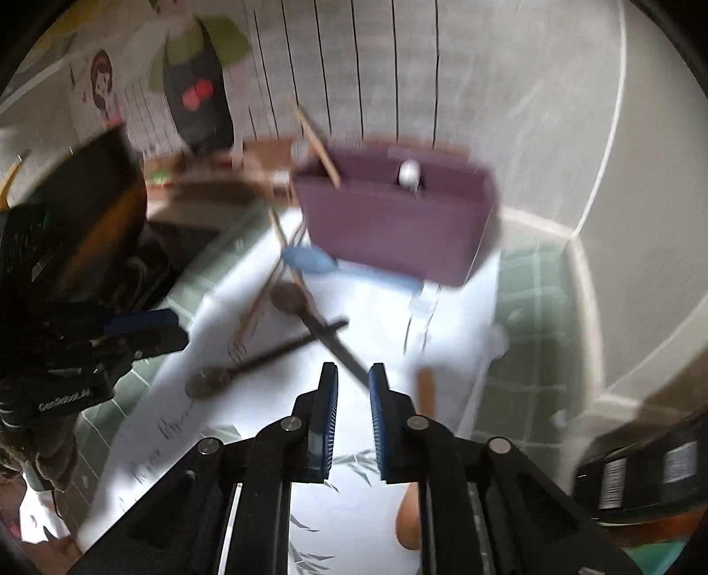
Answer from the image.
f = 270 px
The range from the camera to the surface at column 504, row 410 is eighteen centimetres.
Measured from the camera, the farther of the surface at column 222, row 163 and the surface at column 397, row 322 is the surface at column 222, row 163.
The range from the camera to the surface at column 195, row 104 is twenty-nine centimetres.
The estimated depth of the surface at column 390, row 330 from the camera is twenty-five centimetres.
